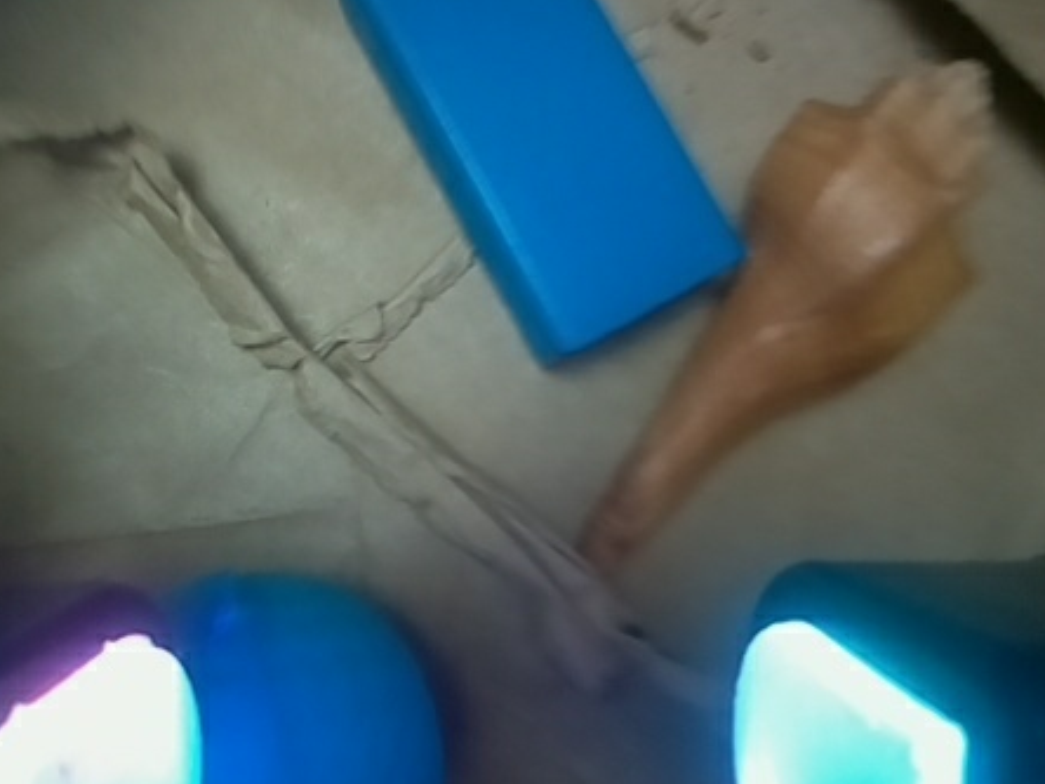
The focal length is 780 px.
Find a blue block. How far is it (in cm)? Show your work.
Position in the image: (591, 215)
Endpoints: (433, 168), (630, 57)
Span in the image = √((630 - 433)² + (168 - 57)²) = 226 px
Actual span ≈ 3.0 cm
Distance = focal length × actual span / span in the image = 780 × 3.0 / 226 = 10.4 cm
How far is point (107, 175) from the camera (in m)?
0.10
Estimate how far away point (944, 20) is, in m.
0.12
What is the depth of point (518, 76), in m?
0.10
